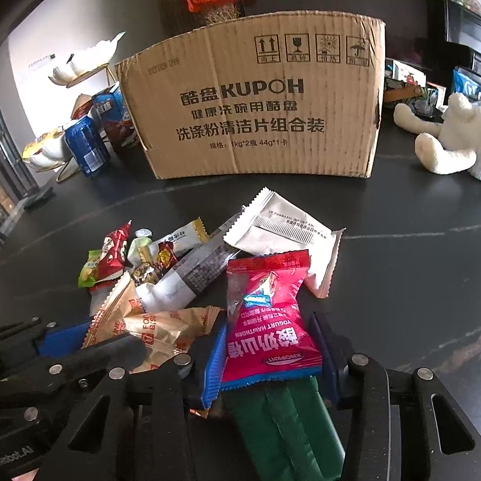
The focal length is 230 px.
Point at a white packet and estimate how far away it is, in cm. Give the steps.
Pixel: (272, 226)
Opposite edges: (244, 211), (334, 265)
Apparent span = √((334 − 244)² + (265 − 211)²) = 105 px
True span ≈ 6.4 cm
Distance from the camera = focal length × true span / apparent span = 230 × 6.4 / 105 = 14.0 cm
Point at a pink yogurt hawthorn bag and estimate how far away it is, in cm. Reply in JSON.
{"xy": [270, 346], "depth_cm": 8.8}
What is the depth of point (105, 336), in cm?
8.9
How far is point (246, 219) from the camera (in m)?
0.136
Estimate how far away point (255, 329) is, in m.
0.093
